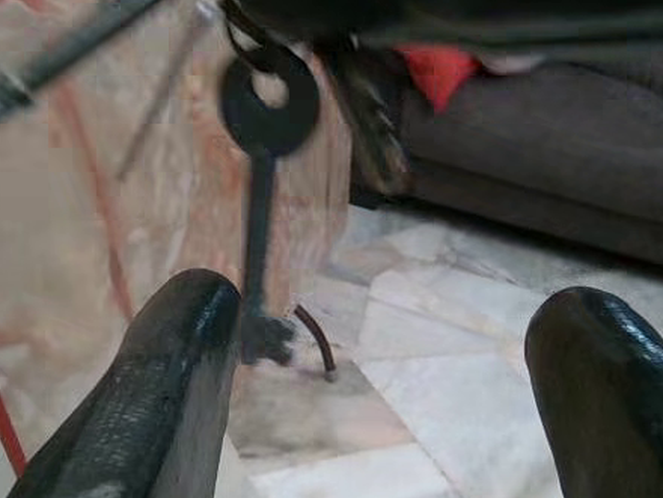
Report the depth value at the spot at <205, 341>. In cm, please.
Approximately 8.0 cm.
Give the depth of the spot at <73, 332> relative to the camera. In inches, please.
Approximately 19.0 in.
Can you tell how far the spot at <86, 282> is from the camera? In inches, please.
Approximately 19.3 in.
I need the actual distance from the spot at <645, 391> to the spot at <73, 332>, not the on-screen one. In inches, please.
Approximately 18.9 in.
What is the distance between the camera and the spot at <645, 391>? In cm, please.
Approximately 7.1 cm.
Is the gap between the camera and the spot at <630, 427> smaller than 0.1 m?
Yep.
